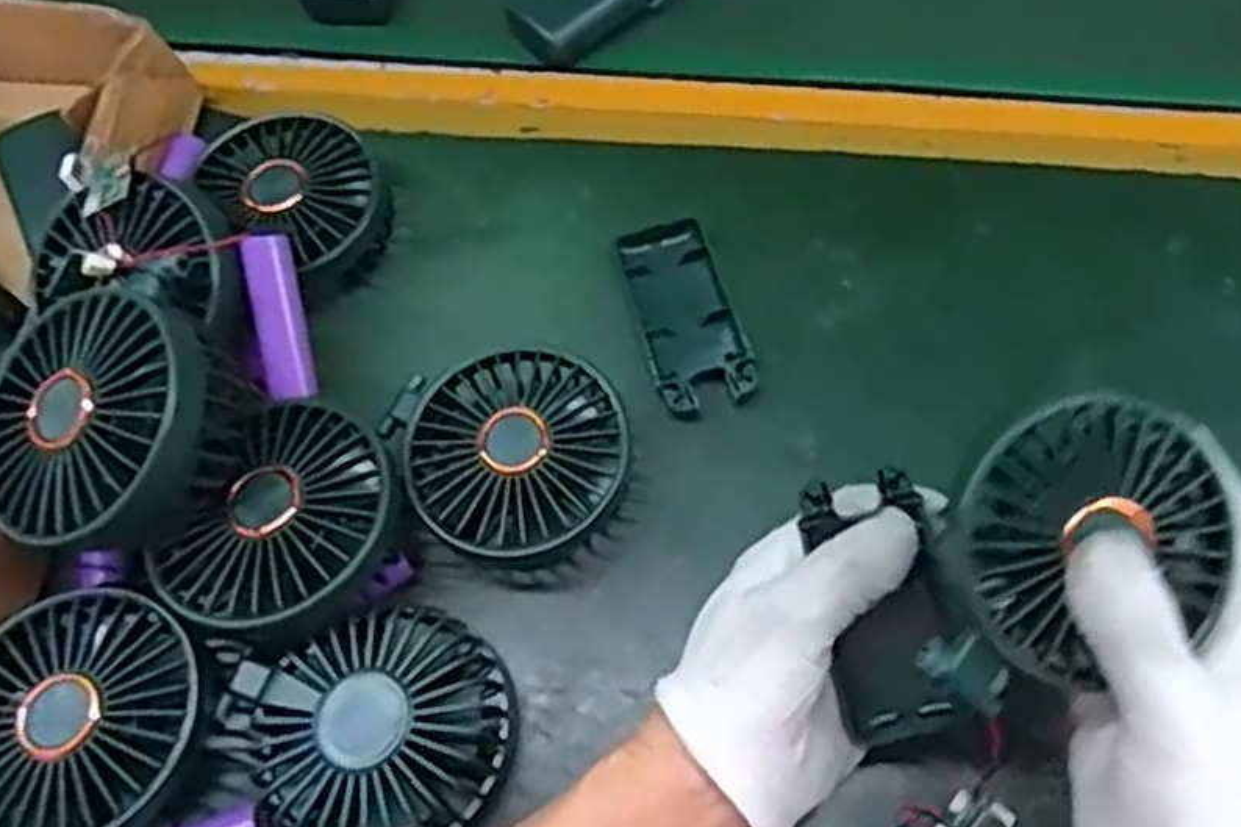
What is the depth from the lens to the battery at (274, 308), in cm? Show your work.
Opposite edges: (263, 234), (293, 399)
Actual size parallel to the image plane ≈ 6.7 cm
Size in pixels = √((293 − 263)² + (399 − 234)²) = 168 px
Focal length ≈ 1050 px
Depth = focal length × actual size ÷ size in pixels = 1050 × 6.7 ÷ 168 = 41.9 cm
